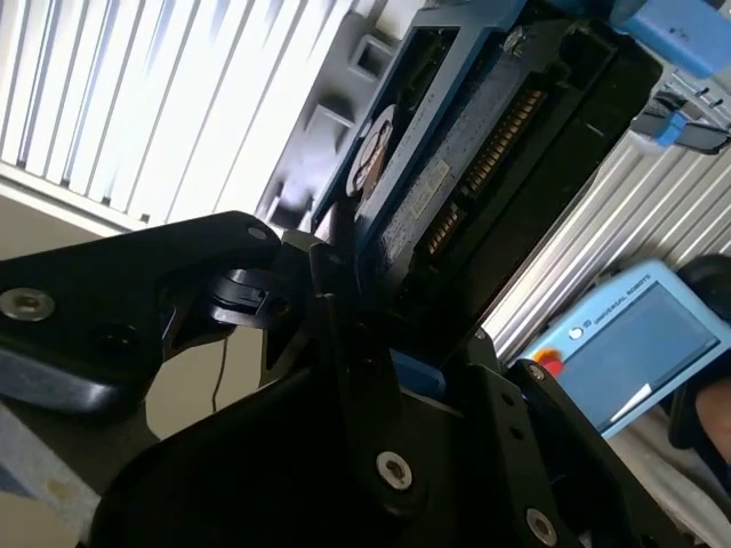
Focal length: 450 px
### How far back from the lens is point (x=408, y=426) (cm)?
I'd say 7.7 cm.

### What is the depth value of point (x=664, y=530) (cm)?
Around 8.6 cm.

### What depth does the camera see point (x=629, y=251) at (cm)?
I'd estimate 53.1 cm.

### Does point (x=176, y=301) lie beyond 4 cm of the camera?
yes

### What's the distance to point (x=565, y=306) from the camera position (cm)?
About 56.5 cm from the camera.

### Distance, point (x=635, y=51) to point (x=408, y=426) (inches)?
Around 3.2 in, point to point.

